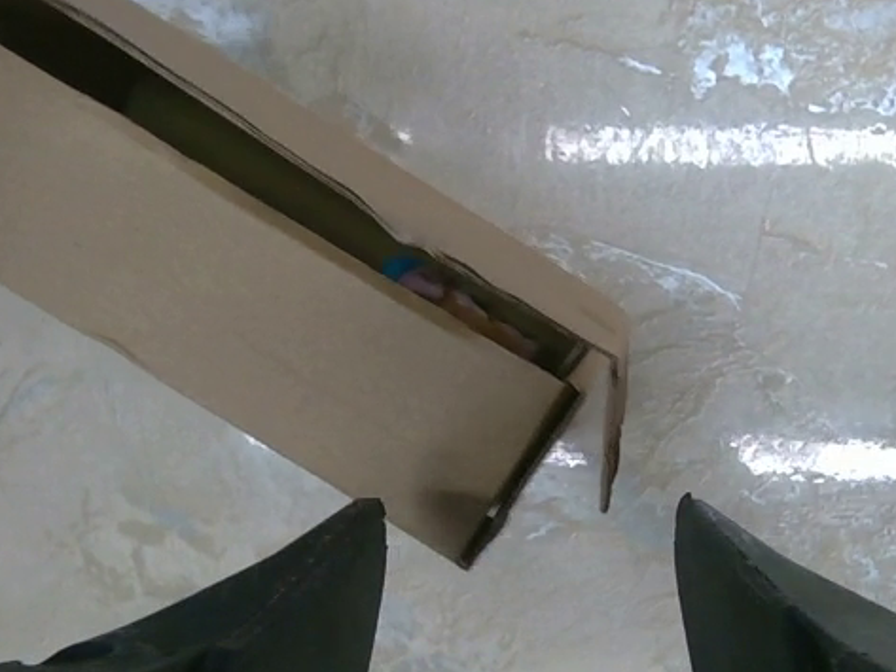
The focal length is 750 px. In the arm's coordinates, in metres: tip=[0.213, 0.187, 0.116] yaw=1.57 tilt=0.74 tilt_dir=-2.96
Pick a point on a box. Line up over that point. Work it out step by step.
Box: pixel (116, 173)
Spot straight below the gripper: (578, 432)
Offset right in the image ≈ -0.086 m
Offset up in the image ≈ 0.069 m
Image right, in the arm's axes = (cos(yaw), sin(yaw)) = (cos(1.57), sin(1.57)) = (0.001, 1.000)
Image up, in the arm's axes = (-sin(yaw), cos(yaw)) = (-1.000, 0.001)
Move = offset right × image right + offset up × image up = -0.086 × (0.001, 1.000) + 0.069 × (-1.000, 0.001) = (-0.069, -0.086) m
Goal = tip + move = (0.213, 0.187) + (-0.069, -0.086) = (0.144, 0.101) m
Distance to move = √((-0.069)² + (-0.086)²) = 0.110 m
Lined up already (within 0.02 m)? 0.110 ≥ 0.02, so no
